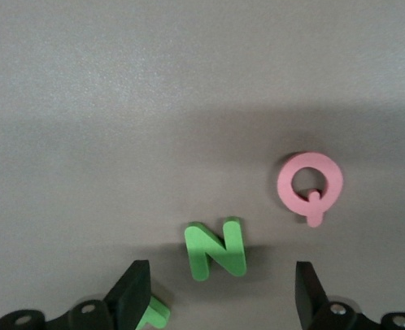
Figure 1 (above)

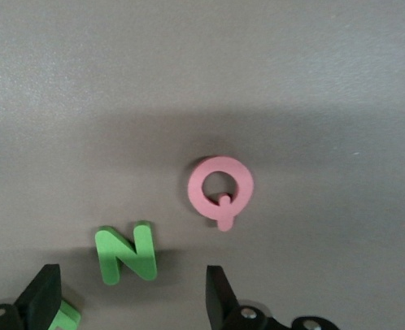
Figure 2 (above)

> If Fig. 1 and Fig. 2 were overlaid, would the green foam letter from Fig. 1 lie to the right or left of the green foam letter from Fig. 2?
right
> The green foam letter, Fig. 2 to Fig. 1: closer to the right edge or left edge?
right edge
